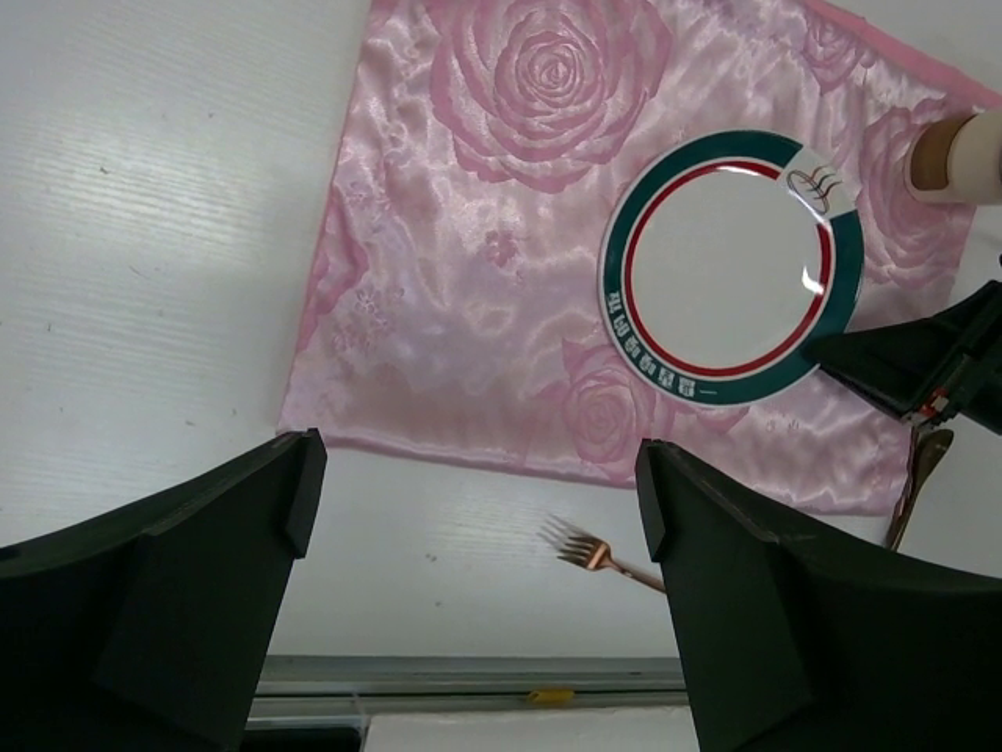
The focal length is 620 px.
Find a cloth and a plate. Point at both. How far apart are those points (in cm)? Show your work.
Cloth: pixel (506, 118), depth ≈ 38.6 cm
Plate: pixel (731, 262), depth ≈ 46.9 cm
Gap across the image ≈ 18.9 cm
Depth gap = 46.9 - 38.6 = 8.3 cm
Distance = sqrt(gap across the image^2 + depth gap^2) = sqrt(18.9^2 + 8.3^2) = 20.6 cm
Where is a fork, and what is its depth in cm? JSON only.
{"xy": [580, 547], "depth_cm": 49.2}
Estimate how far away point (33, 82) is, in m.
0.309
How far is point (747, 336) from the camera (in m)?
0.490
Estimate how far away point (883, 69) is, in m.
0.470
